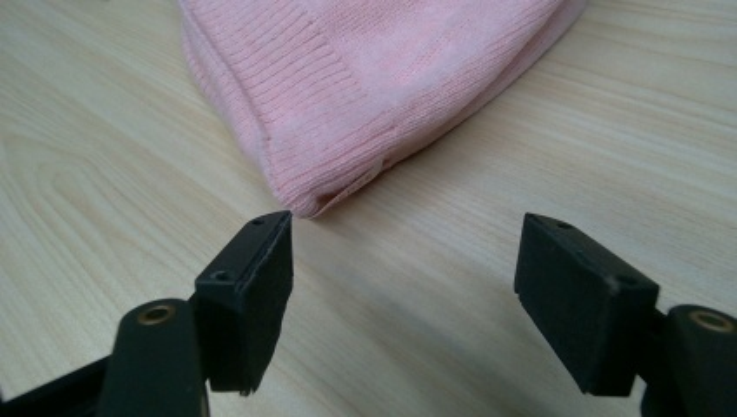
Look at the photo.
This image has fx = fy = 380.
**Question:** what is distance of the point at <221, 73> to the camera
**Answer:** 155 mm

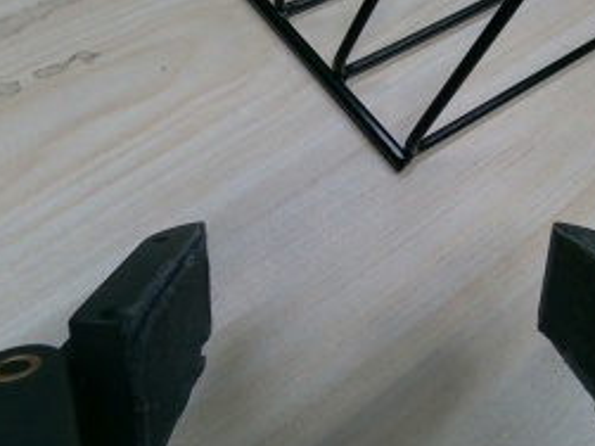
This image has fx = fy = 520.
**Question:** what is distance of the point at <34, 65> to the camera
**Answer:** 156 mm

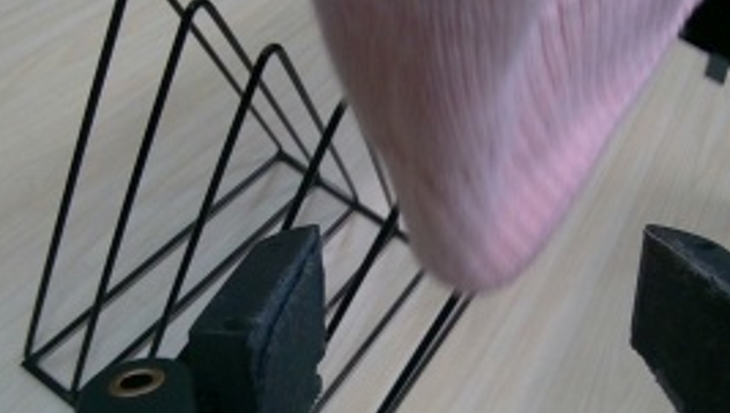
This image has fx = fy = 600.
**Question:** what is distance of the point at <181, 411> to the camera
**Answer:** 63 mm

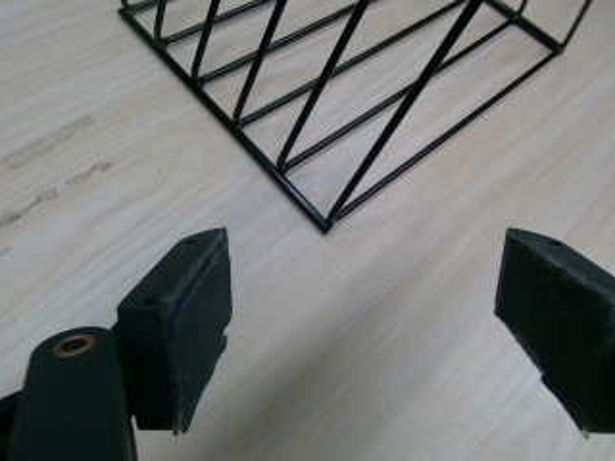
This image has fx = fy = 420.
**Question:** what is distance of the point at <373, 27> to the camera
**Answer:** 237 mm

